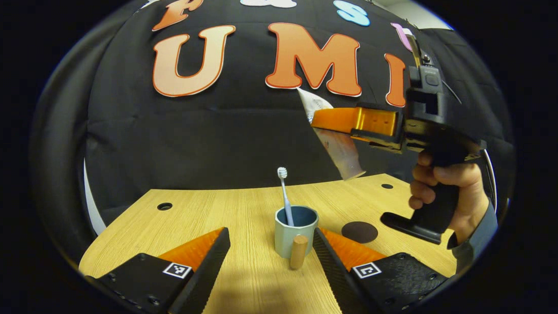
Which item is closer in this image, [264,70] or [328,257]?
[328,257]

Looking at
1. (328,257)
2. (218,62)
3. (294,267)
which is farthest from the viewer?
(218,62)

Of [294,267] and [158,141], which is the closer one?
[294,267]

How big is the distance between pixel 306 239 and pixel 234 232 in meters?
0.212

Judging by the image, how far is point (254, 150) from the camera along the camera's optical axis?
62.0 cm

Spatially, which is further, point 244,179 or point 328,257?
point 244,179

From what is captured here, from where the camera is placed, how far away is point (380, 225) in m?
0.361

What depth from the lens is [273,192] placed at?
63.4 centimetres

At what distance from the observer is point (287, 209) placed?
30.4 centimetres

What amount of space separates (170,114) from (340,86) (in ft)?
2.266

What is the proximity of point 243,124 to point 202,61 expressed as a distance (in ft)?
1.084

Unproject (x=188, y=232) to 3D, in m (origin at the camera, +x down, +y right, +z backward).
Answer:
(0.227, -0.236, -0.336)

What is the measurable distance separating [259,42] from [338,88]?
38.5cm

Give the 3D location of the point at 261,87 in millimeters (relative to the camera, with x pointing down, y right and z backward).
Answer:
(-292, -61, -552)

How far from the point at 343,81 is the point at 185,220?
822 millimetres

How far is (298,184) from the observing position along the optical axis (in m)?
0.693

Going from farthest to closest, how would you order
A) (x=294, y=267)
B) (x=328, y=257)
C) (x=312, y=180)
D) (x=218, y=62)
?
(x=312, y=180) > (x=218, y=62) > (x=294, y=267) > (x=328, y=257)

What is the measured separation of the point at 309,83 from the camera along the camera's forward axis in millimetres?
569

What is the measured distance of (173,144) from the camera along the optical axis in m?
0.536

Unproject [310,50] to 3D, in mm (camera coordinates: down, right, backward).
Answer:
(-491, 135, -516)

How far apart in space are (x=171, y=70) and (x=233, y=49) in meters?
0.255

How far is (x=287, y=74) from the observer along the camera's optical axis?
1.789 ft

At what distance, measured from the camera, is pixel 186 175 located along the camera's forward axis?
0.587 metres
